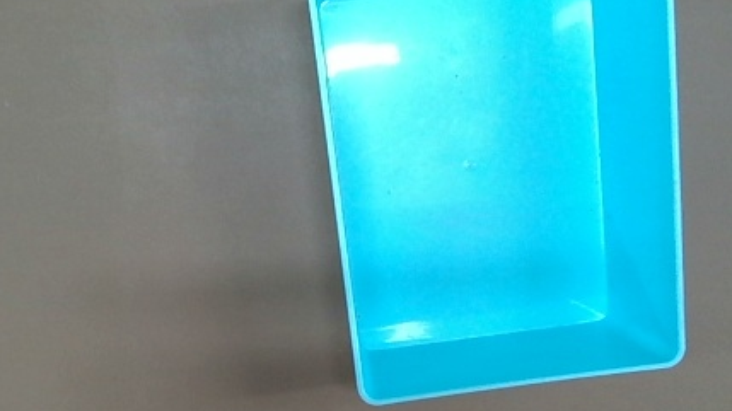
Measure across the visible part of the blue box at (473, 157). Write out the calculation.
Actual size ≈ 25.5 cm
Opposite edges: (332, 175), (676, 132)
Size in pixels = √((676 − 332)² + (175 − 132)²) = 347 px
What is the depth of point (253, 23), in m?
0.54
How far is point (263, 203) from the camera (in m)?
0.56
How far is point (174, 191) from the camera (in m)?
0.56
